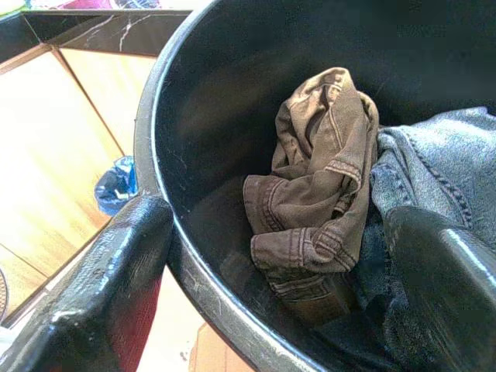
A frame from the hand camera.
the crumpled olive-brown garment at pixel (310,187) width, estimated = 0.094 m
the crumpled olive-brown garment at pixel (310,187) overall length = 0.188 m
